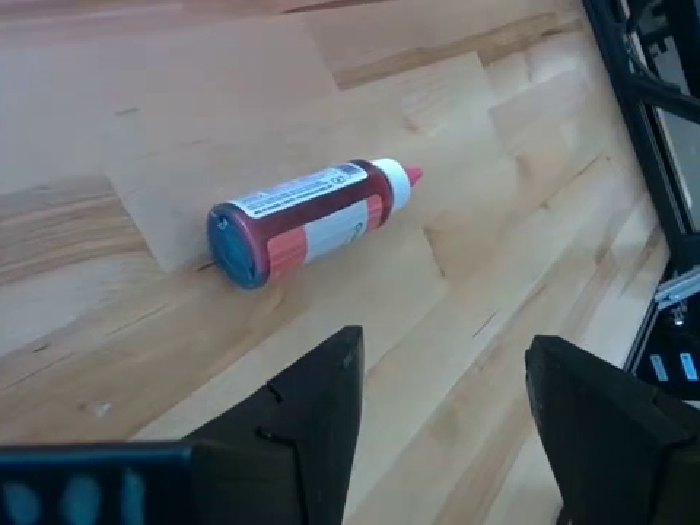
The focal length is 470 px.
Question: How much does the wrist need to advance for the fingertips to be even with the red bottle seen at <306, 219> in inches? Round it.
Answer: 3

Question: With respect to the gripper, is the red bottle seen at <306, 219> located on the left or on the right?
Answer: left

